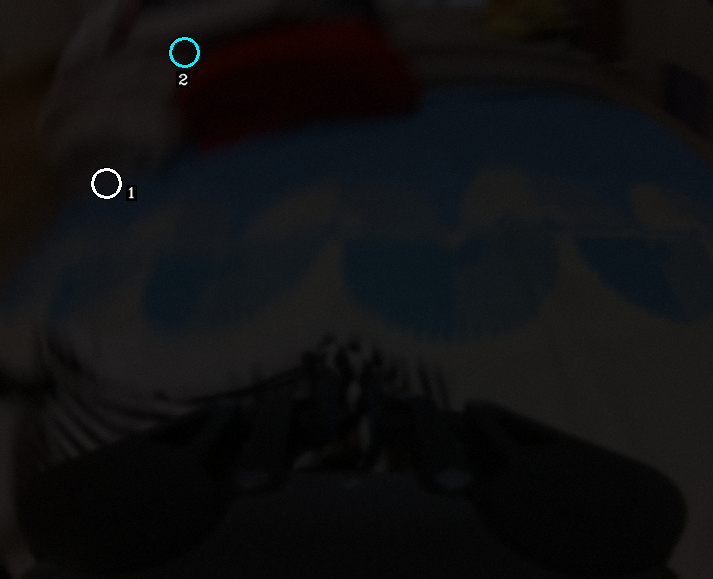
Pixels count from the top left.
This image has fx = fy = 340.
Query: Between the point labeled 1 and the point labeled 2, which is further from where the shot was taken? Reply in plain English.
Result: Looks like the point labeled 1.
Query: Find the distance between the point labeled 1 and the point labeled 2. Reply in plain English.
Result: About 45.1 cm apart.
